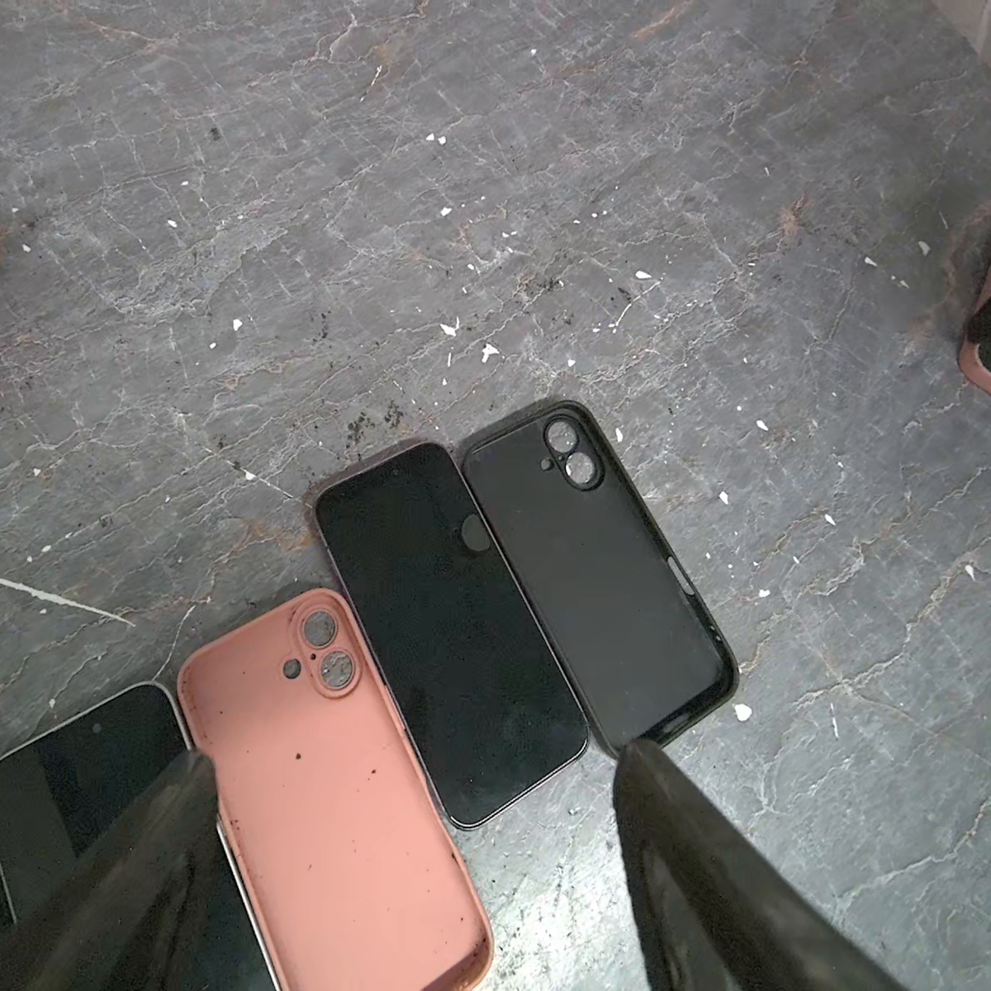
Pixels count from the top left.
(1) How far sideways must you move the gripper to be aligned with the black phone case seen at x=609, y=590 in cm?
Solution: Should be 9.2 cm right.
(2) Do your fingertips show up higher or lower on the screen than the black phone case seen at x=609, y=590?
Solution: The fingertips are lower in the photo.
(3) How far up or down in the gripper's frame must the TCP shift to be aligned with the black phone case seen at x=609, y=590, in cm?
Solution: Move 7.8 cm down.
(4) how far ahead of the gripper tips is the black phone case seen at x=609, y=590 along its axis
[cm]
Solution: 15.0 cm ahead.
